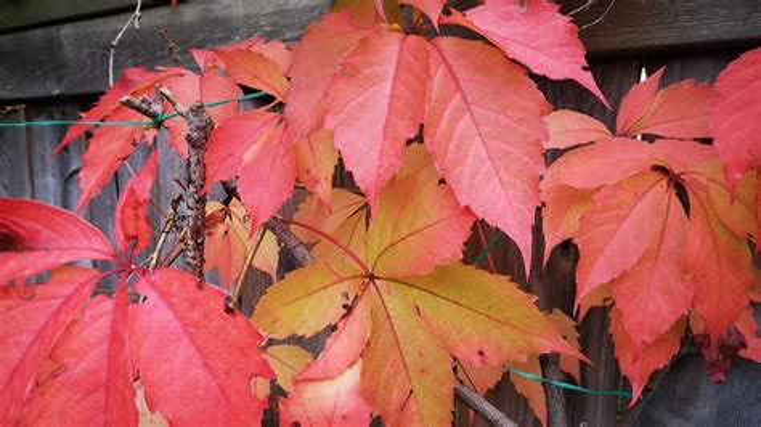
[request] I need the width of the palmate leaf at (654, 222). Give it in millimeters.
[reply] The palmate leaf at (654, 222): about 118mm.
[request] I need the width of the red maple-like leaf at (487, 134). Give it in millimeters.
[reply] The red maple-like leaf at (487, 134): about 62mm.
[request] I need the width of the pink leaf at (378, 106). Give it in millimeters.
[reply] The pink leaf at (378, 106): about 47mm.
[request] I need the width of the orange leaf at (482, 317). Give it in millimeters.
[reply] The orange leaf at (482, 317): about 50mm.
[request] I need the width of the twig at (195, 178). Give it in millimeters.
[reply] The twig at (195, 178): about 10mm.
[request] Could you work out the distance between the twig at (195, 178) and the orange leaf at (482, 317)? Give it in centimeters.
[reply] 18.4cm or so.
